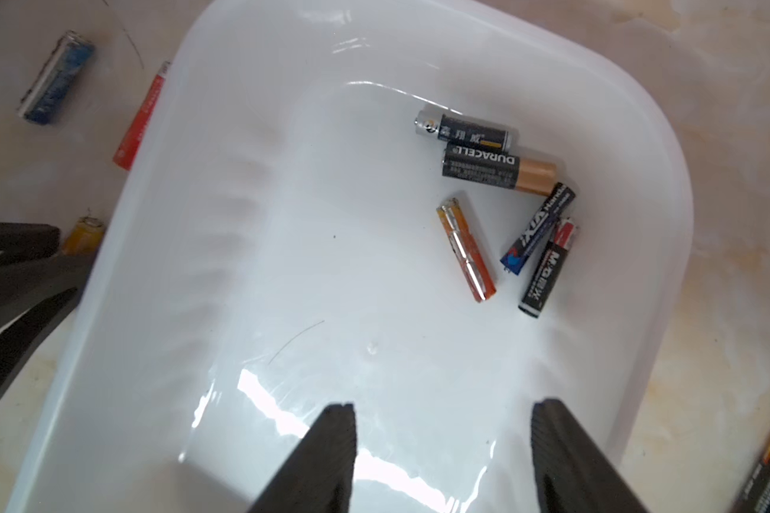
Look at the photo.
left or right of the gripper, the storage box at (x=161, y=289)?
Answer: Left
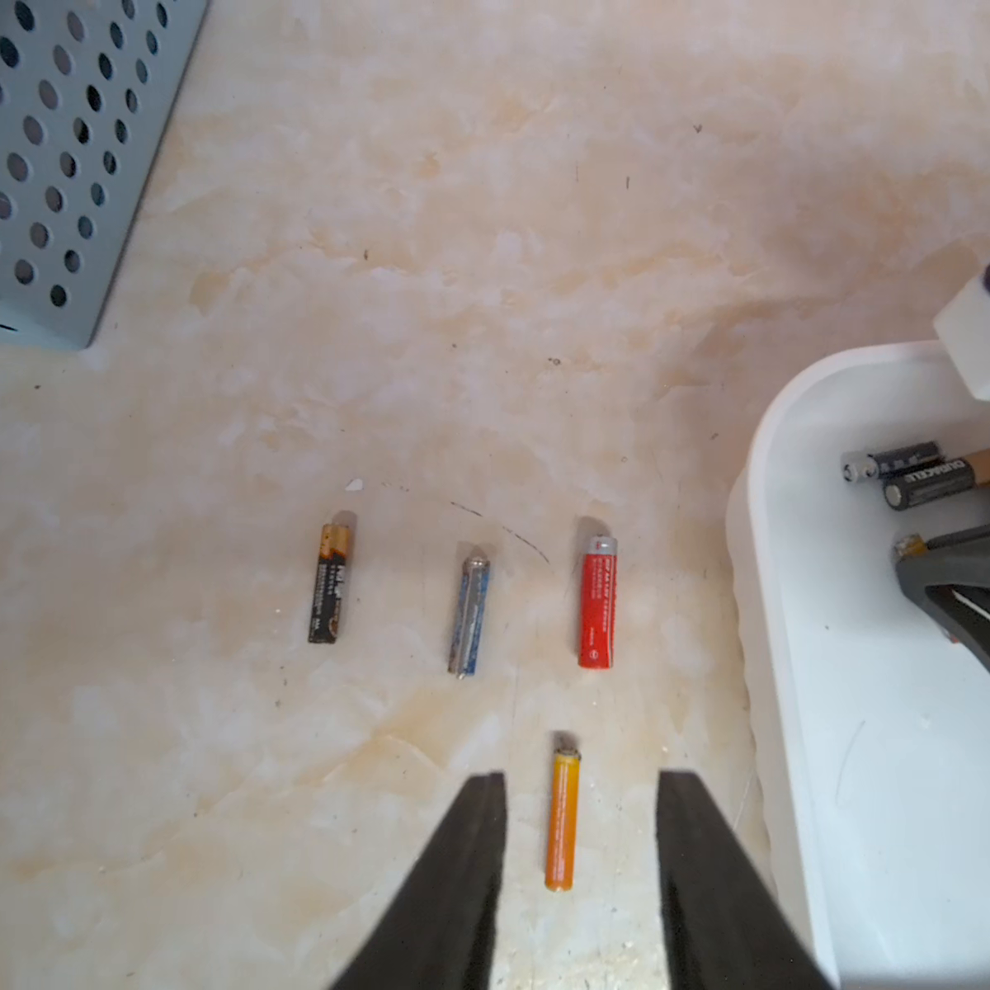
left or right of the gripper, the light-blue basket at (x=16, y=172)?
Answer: Left
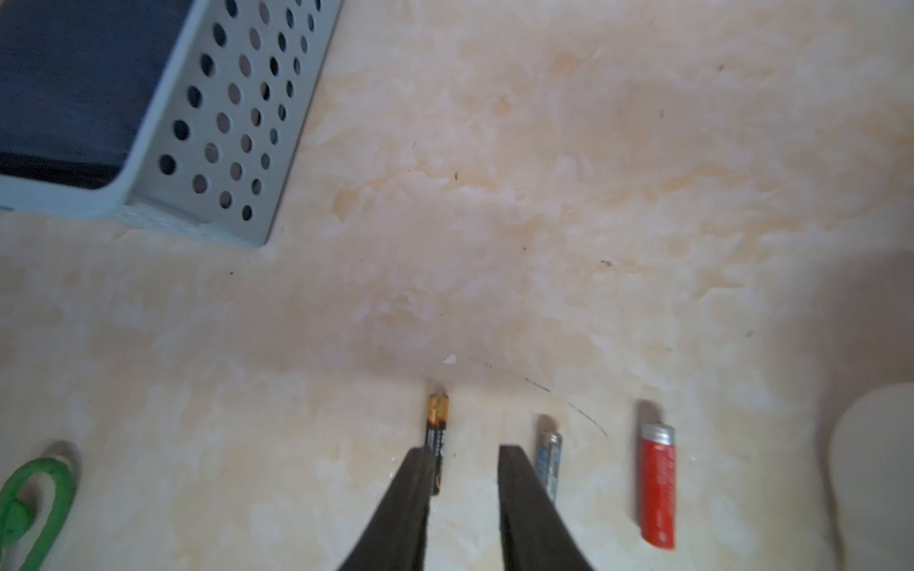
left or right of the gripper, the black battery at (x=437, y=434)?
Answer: Left
